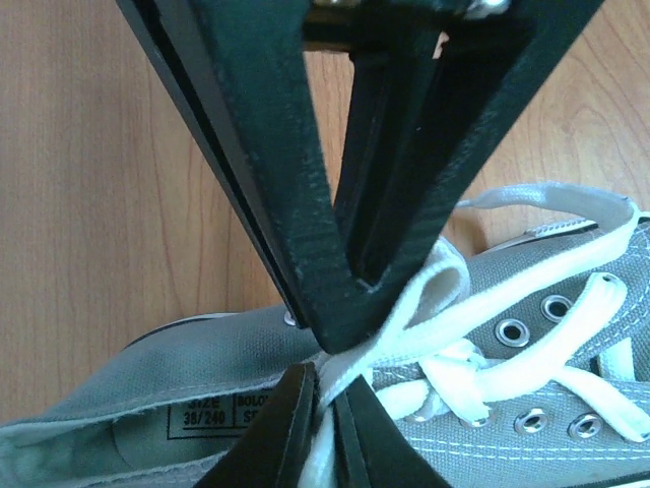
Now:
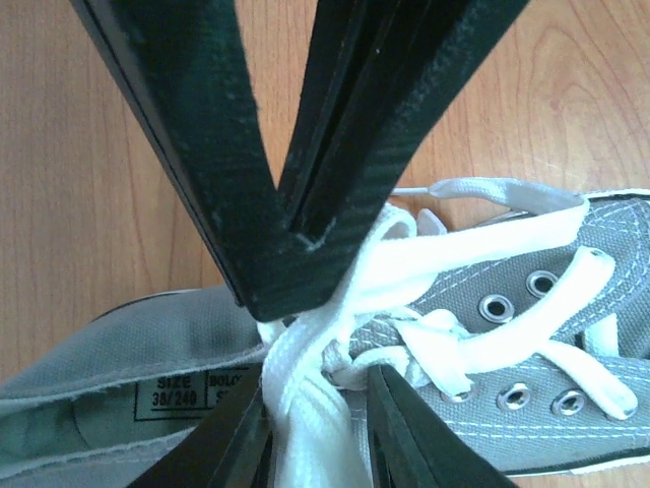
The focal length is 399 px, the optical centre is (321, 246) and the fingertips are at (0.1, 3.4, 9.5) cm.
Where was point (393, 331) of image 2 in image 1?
[414, 364]
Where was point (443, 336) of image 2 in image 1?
[462, 367]
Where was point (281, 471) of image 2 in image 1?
out of view
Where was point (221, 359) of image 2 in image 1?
[249, 383]
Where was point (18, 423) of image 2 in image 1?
[66, 443]
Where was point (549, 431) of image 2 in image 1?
[567, 453]
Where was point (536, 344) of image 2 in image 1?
[552, 371]
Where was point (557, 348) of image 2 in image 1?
[572, 375]
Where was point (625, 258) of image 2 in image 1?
[638, 283]
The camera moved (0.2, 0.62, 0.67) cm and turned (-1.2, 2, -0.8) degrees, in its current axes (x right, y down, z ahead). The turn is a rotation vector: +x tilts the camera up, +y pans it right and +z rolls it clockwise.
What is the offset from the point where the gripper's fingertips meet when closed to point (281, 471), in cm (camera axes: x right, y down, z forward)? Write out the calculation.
Match in image 1: out of view, so can't triangulate
Depth ≈ 7.9 cm
Right of the camera = (x - centre x) * depth / focal length = (281 - 321) * 7.9 / 399 = -0.8 cm
Down from the camera = (y - centre y) * depth / focal length = (471 - 246) * 7.9 / 399 = 4.5 cm
From the fingertips = (right, down, depth) - fingertips = (-0.8, 4.5, 7.9) - (0.1, 3.4, 9.5) = (-0.9, 1.1, -1.6) cm
Is that point where the fingertips would close? yes
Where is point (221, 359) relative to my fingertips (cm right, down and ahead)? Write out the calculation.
Match in image 1: (249, 383)
Lens distortion: small
With the camera's turn undone = (249, 383) rotated by (1.2, -2, 0.8) degrees = (233, 374)
Shift in y = 374 - 359 = 15 px
Pixels from centre = 374 - 246 = 128 px
Depth = (focal length * move down - pixels from centre * move ahead) / shift = (399 * 0.62 - 128 * 0.67) / 15 = (247.38 - 85.76) / 15 = 161.62 / 15 = 10.8 cm
Right of the camera = (x - centre x) * depth / focal length = (221 - 321) * 10.8 / 399 = -2.7 cm
Down from the camera = (y - centre y) * depth / focal length = (359 - 246) * 10.8 / 399 = 3.1 cm
From the fingertips = (right, down, depth) - fingertips = (-2.7, 3.1, 10.8) - (0.1, 3.4, 9.5) = (-2.8, -0.3, 1.3) cm
Is that point where the fingertips would close? maybe
